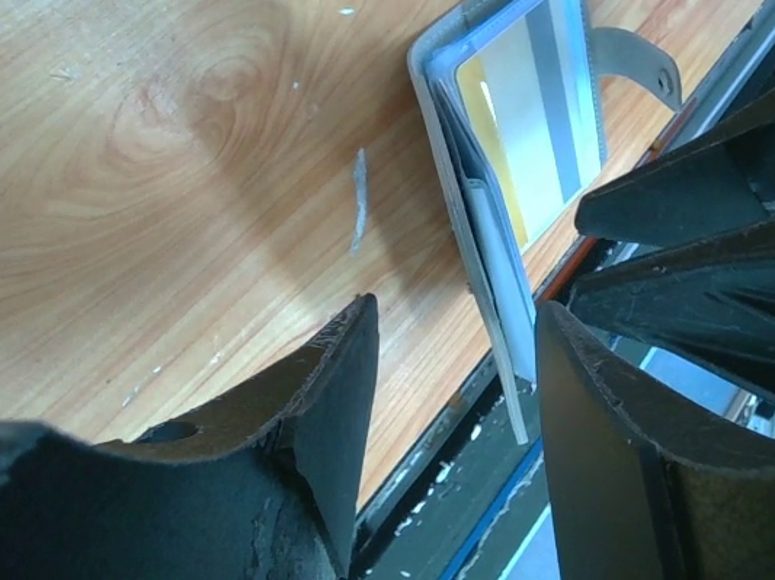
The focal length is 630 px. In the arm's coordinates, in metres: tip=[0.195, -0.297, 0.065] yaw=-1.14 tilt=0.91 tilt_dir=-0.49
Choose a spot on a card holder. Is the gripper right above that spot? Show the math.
Card holder: at (624, 55)
Where the gripper would land: (315, 242)
Error right in the image ≈ 0.140 m
Error up in the image ≈ 0.046 m
Image right, in the arm's axes = (cos(yaw), sin(yaw)) = (cos(-1.14), sin(-1.14)) = (0.418, -0.909)
Image up, in the arm's axes = (-sin(yaw), cos(yaw)) = (0.909, 0.418)
Move = error right * image right + error up * image up = 0.140 * (0.418, -0.909) + 0.046 * (0.909, 0.418) = (0.100, -0.108) m
Goal = tip + move = (0.195, -0.297) + (0.100, -0.108) = (0.295, -0.405) m
Distance to move = sqrt(0.100^2 + (-0.108)^2) = 0.147 m
Lined up (within 0.02 m)? 0.147 >= 0.02, so no
